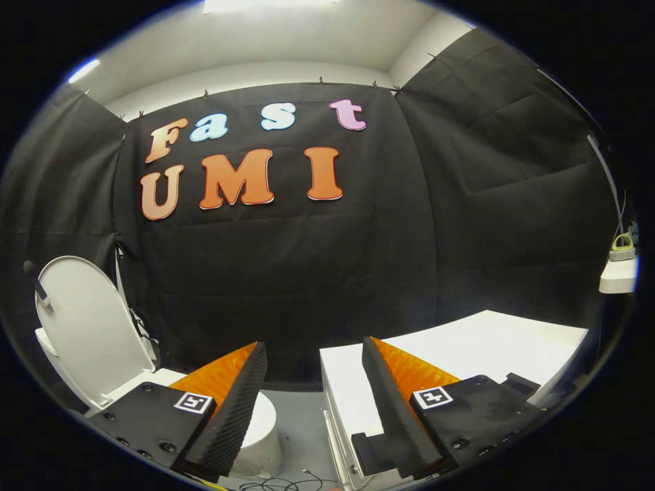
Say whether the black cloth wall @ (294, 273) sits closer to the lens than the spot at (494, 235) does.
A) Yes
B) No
B)
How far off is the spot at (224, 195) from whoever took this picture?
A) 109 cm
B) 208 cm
A)
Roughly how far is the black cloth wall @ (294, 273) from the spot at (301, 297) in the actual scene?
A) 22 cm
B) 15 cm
B)
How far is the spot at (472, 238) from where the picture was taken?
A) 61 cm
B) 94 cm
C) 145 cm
B)
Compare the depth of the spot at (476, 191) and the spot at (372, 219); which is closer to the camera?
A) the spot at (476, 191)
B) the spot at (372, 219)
A)
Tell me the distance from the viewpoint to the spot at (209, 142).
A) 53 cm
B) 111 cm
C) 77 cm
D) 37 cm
B)
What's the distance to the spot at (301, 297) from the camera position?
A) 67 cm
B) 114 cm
B)
